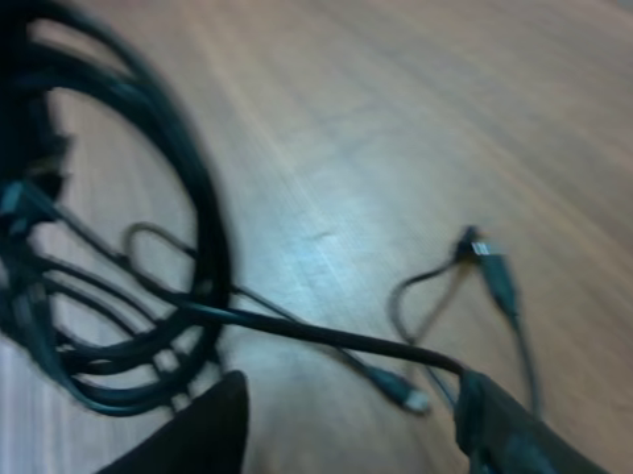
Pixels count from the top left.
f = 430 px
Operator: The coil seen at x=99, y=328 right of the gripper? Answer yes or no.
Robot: no
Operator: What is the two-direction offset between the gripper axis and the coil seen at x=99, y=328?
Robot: 5.5 inches left, then 2.7 inches down
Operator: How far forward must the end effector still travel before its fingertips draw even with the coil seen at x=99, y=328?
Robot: about 4.5 inches
